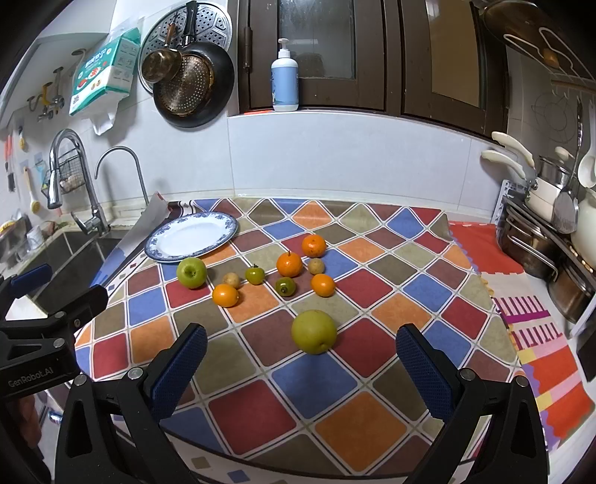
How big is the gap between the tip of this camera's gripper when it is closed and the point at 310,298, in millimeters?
198

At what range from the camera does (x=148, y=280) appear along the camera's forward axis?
35.1 cm

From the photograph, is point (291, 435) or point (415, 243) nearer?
point (291, 435)

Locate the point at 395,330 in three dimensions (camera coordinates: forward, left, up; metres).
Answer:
(0.272, -0.123, -0.098)

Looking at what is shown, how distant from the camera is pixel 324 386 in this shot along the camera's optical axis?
0.704 ft

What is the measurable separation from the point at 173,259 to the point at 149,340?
17.4 centimetres

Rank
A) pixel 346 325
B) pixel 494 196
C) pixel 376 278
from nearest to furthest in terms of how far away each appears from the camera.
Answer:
pixel 346 325 < pixel 376 278 < pixel 494 196

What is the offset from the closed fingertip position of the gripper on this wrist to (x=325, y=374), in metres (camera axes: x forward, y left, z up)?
(0.097, -0.025, -0.093)

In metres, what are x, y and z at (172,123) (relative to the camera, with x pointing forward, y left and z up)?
(0.443, 0.328, 0.337)

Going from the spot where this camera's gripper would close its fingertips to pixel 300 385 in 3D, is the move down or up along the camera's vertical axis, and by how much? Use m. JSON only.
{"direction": "down", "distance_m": 0.100}

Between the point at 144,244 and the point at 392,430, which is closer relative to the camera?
the point at 392,430

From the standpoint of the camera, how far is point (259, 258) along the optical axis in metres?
0.407

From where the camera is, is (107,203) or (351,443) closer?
(351,443)

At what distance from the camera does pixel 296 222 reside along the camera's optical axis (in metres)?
0.523

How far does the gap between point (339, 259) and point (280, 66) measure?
437 millimetres

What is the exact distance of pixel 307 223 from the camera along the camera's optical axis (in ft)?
1.696

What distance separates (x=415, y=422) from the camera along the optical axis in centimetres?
16.7

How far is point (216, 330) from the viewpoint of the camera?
275 mm

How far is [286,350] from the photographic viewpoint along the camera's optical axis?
25.4 centimetres

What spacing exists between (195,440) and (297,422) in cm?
10.6

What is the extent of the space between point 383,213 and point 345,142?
7.27 inches

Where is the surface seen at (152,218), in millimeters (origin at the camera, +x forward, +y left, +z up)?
(504, 391, 98)

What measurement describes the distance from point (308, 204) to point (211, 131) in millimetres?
303

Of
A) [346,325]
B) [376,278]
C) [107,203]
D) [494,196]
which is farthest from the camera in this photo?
[107,203]

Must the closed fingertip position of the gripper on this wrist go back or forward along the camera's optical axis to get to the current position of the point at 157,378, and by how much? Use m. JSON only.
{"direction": "back", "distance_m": 0.068}

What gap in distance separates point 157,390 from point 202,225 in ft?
1.691

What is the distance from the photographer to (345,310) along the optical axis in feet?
1.003
